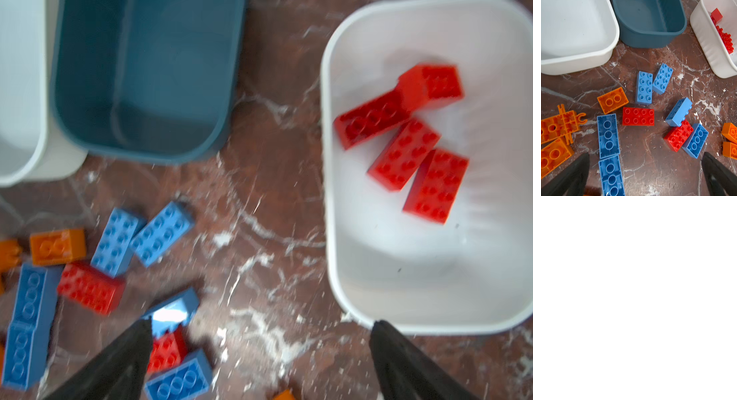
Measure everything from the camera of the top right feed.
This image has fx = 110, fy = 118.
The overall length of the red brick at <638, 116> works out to 6.3cm.
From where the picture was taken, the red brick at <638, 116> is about 21.9cm away.
